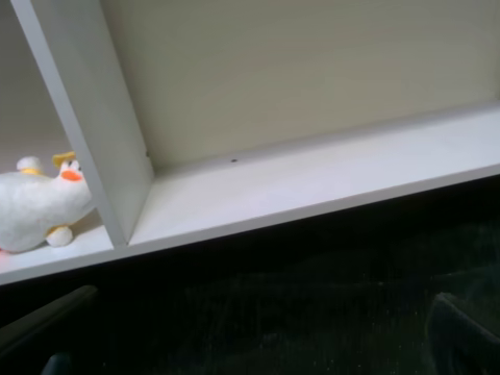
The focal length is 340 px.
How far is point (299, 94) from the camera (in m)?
0.462
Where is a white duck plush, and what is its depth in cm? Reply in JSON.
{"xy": [28, 203], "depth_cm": 30.9}
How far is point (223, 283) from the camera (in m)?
0.371
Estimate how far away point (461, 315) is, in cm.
8.3
